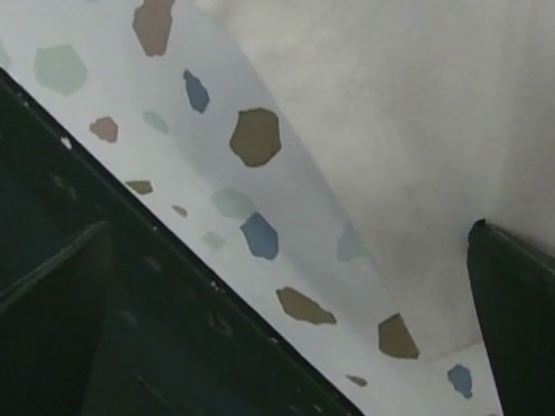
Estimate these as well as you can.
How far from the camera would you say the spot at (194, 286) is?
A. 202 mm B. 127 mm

A. 202 mm

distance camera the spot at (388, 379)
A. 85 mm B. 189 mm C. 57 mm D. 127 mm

B. 189 mm

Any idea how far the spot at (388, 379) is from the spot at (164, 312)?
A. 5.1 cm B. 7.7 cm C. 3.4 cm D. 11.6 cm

B. 7.7 cm

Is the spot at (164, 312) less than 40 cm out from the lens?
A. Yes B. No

A. Yes

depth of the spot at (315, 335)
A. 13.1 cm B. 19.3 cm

B. 19.3 cm

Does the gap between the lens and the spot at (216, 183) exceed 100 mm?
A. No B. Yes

B. Yes

